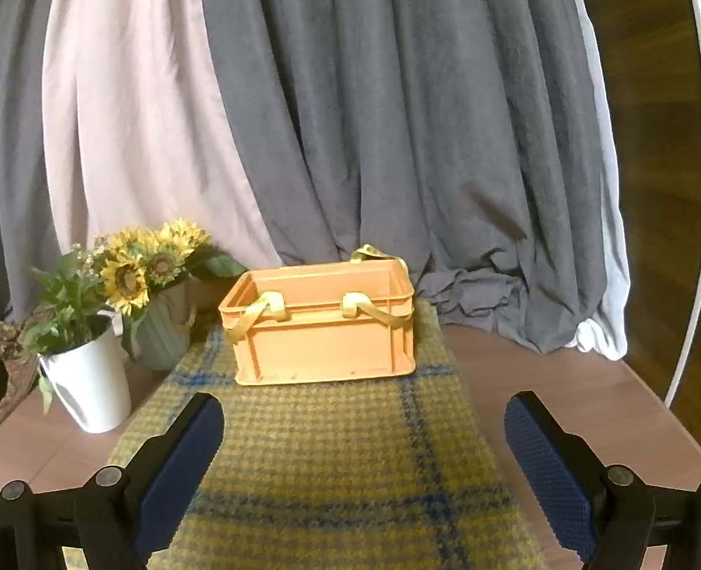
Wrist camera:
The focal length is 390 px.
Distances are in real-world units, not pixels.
(1) Between the point at (337,250) and the point at (289,469), what's the distance? Use a full sentence.
Solution: A string stretched from the point at (337,250) to the point at (289,469) would measure 44.2 centimeters.
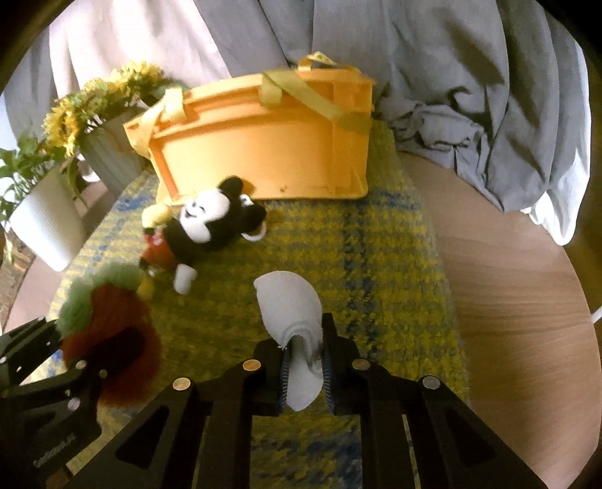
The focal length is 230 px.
(2) Between the point at (294,170) and the point at (185,339), what's the distance? Use a full sentence.
Solution: A string stretched from the point at (294,170) to the point at (185,339) would measure 20.2 centimeters.
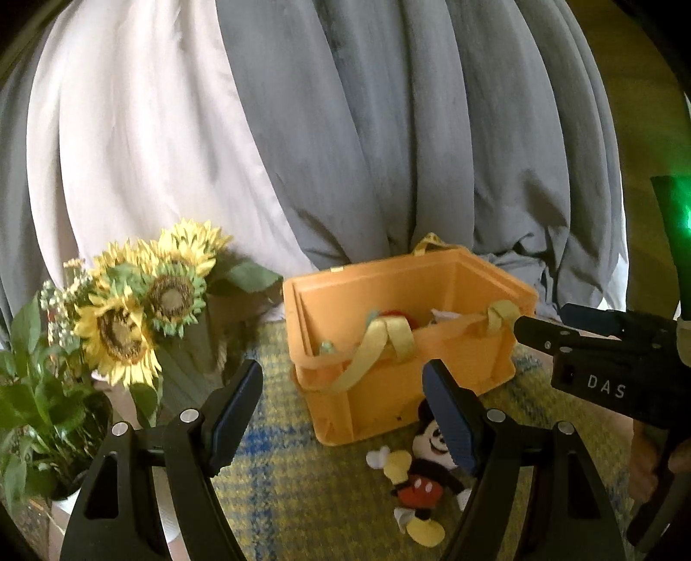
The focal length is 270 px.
(3) Between the point at (181,212) and the point at (305,131), what's the distance? Use a full sentence.
Solution: A string stretched from the point at (181,212) to the point at (305,131) would measure 21.6 centimeters.
